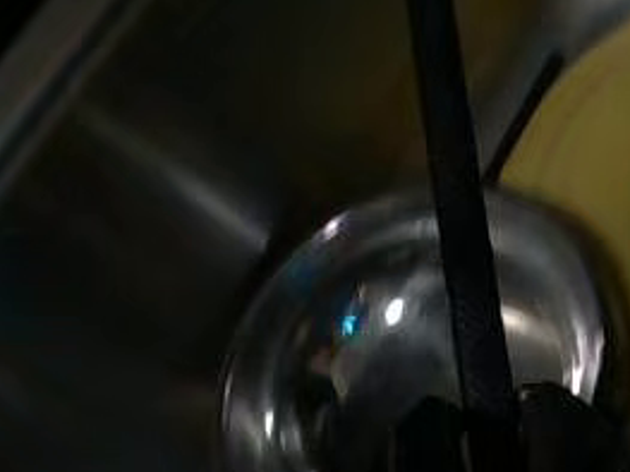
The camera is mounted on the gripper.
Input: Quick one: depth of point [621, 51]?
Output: 461 mm
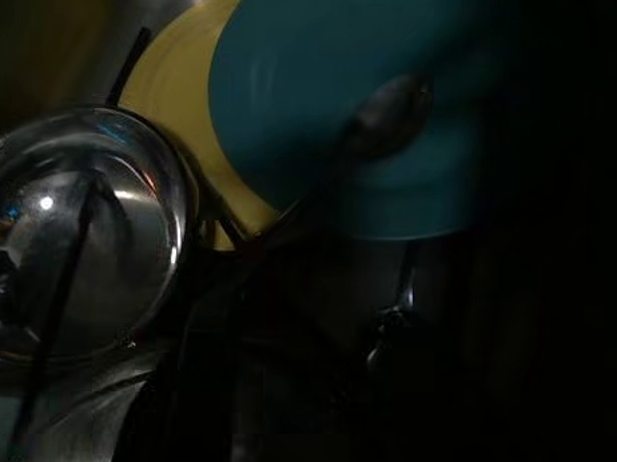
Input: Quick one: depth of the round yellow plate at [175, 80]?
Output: 377 mm
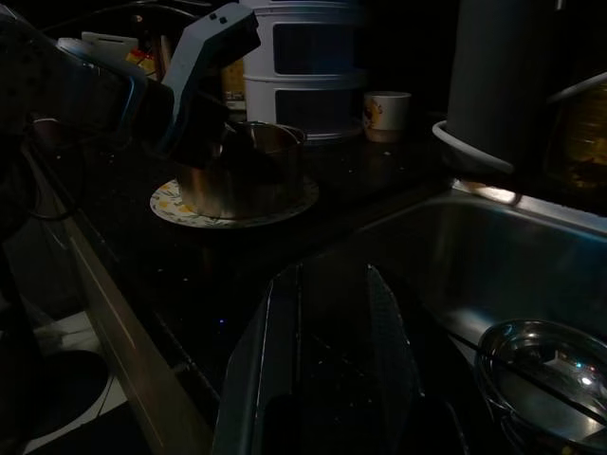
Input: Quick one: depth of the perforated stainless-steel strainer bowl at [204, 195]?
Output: 382 mm
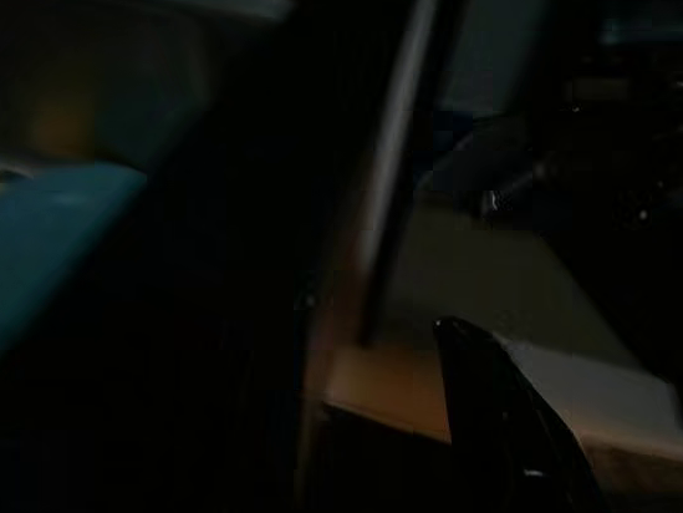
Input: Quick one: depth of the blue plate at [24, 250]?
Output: 413 mm
